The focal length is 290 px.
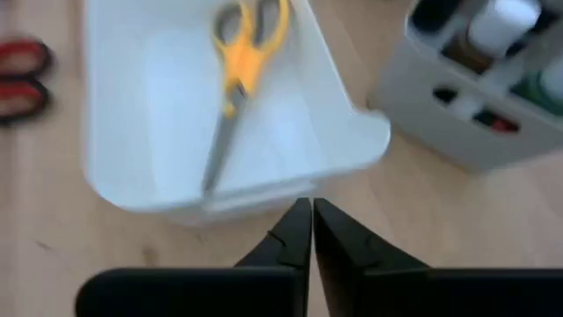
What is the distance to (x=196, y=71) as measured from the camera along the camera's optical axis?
0.802ft

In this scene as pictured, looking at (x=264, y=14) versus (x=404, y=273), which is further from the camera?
(x=264, y=14)

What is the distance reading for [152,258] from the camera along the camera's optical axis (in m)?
0.183

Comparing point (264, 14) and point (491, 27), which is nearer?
point (491, 27)

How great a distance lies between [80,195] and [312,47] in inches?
7.72

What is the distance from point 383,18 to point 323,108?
169mm

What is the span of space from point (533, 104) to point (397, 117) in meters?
0.082

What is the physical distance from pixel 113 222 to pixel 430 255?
226 millimetres

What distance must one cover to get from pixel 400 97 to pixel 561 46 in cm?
17.3

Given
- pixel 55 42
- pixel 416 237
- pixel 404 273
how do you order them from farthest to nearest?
pixel 55 42
pixel 416 237
pixel 404 273

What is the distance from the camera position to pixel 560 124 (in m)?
0.164

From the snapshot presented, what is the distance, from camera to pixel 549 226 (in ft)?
0.756

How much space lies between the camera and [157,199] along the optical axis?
0.196 m

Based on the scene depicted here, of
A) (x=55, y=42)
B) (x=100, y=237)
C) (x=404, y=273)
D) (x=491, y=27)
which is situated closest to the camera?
(x=404, y=273)

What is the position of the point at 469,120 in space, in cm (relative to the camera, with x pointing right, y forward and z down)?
(12.6, 18.9, -2.7)

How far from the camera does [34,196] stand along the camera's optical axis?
18.9 cm

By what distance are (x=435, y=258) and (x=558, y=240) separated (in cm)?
11.1

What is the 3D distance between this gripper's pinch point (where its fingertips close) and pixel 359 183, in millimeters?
126

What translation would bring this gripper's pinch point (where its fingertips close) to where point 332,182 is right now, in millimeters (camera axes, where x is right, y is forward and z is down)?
(28, 112, 0)

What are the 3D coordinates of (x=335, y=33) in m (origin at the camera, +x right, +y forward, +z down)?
(0.054, 0.288, -0.129)

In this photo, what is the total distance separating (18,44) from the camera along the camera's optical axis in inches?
9.07

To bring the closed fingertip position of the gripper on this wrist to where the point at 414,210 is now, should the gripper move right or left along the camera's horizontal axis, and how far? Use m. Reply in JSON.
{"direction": "right", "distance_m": 0.093}

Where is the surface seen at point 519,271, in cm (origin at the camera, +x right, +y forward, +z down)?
(2.9, 3.4, 1.4)

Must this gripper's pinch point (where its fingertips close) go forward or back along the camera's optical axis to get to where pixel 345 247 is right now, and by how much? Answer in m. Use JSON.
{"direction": "back", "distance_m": 0.043}

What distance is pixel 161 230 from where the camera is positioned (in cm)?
19.1

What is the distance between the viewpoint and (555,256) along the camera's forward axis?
220 mm

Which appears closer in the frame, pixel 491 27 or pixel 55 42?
pixel 491 27
